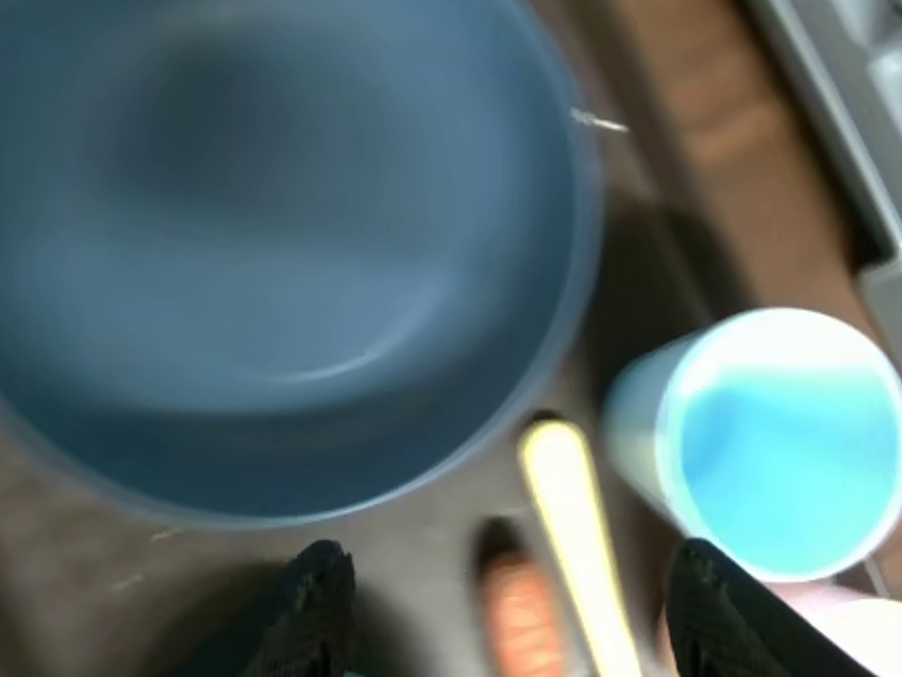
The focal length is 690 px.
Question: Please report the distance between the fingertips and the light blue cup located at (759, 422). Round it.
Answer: 7 inches

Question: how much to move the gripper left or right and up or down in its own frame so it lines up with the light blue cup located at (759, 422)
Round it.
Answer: 4 inches right, 3 inches down

